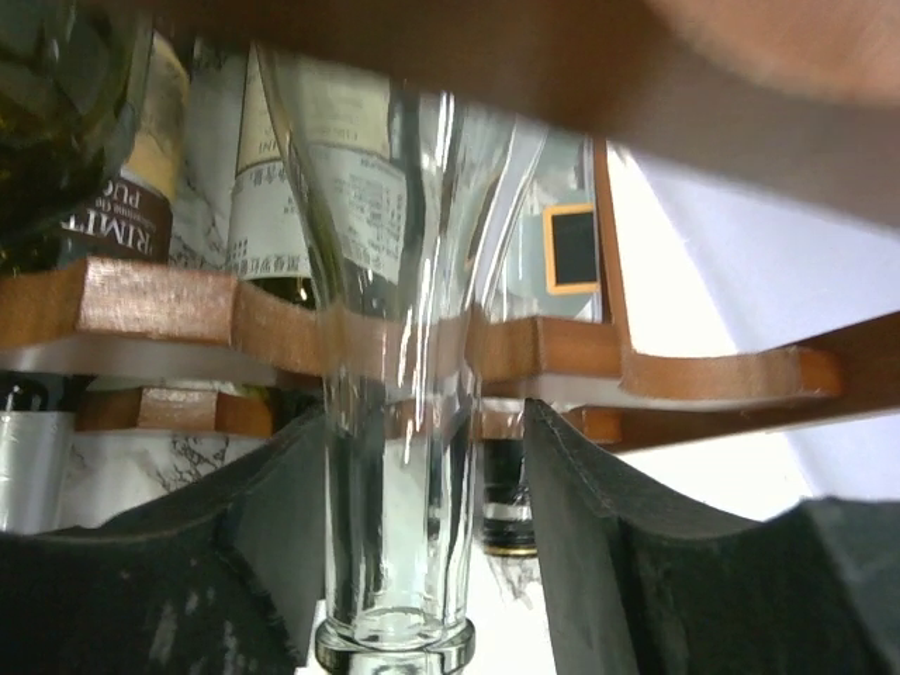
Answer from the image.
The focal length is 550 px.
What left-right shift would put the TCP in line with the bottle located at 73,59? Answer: left: 6.4 cm
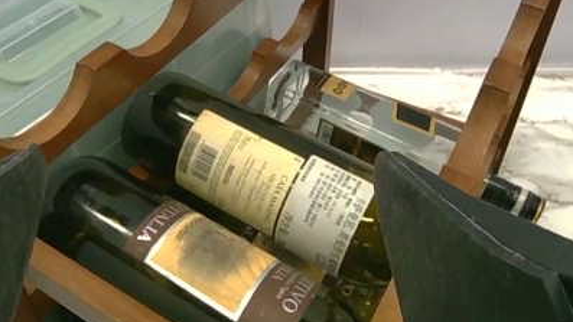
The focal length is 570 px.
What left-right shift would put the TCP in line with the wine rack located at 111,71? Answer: left: 6.8 cm
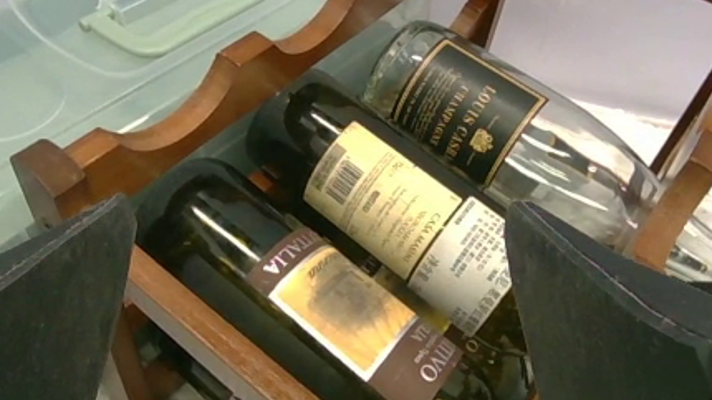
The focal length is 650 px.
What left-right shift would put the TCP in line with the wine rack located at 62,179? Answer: left: 10.4 cm
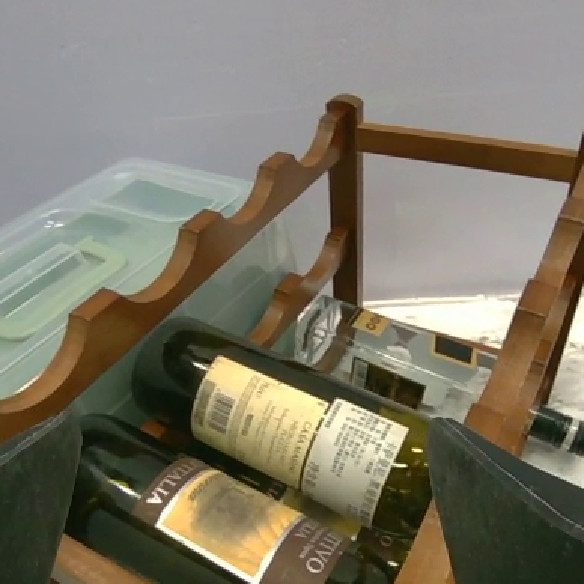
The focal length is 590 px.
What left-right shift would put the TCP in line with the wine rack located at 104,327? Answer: left: 8.9 cm
